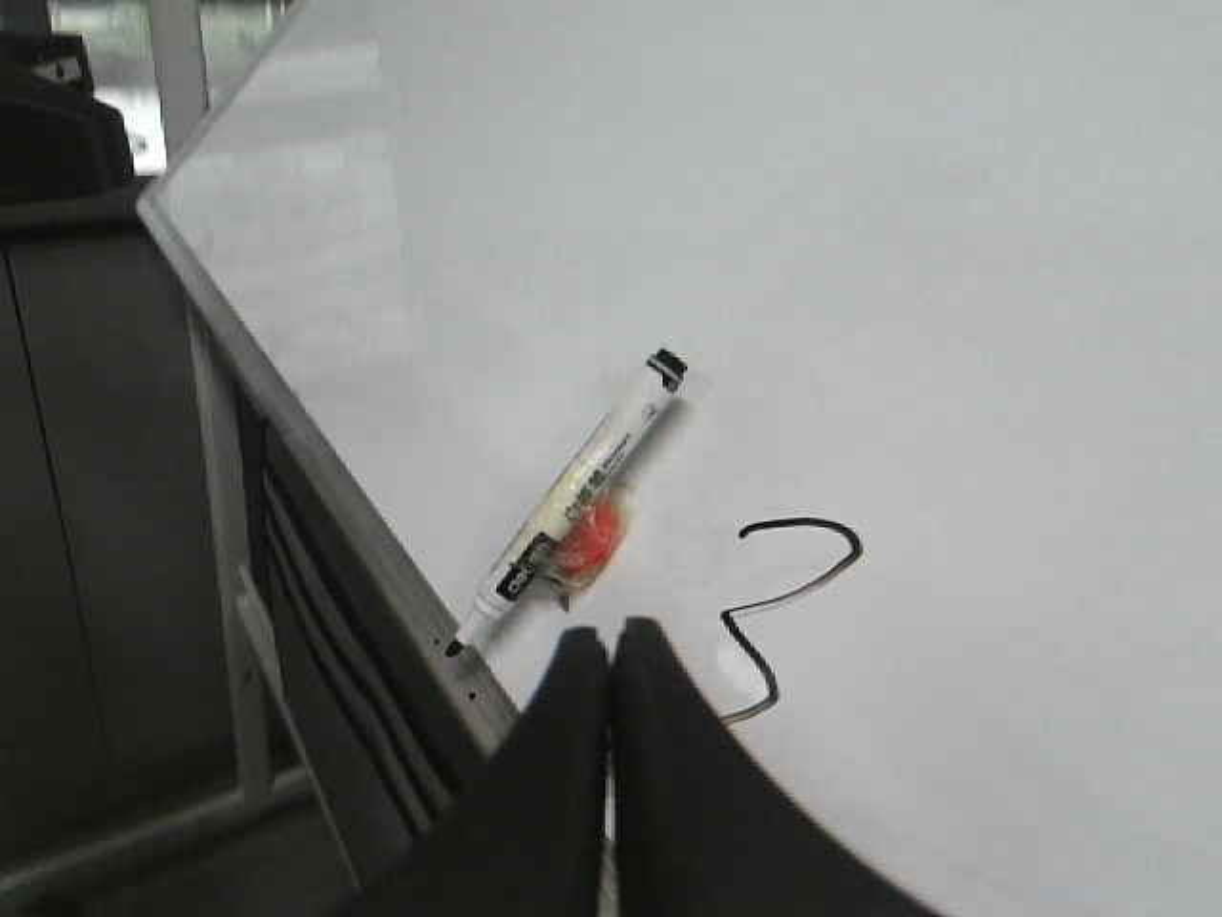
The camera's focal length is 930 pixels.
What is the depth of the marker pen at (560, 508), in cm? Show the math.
Actual span ≈ 13.7 cm
Endpoints: (450, 654), (676, 358)
Apparent span = √((676 − 450)² + (654 − 358)²) = 372 px
Depth = focal length × actual span / apparent span = 930 × 13.7 / 372 = 34.2 cm
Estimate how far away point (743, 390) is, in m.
0.343
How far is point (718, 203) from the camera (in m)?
0.391
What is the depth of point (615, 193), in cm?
43.3
